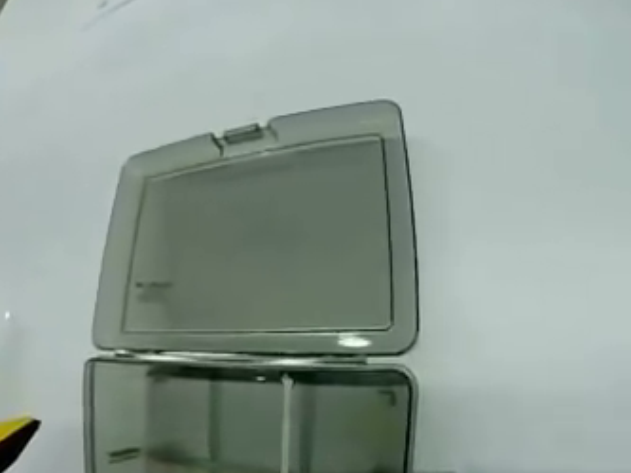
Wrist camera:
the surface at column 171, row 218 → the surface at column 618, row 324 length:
23.5 cm
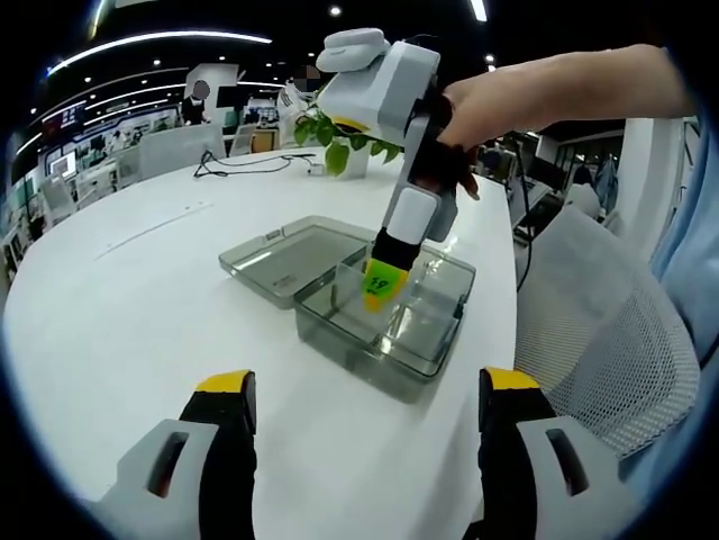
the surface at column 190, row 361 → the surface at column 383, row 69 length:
24.8 cm
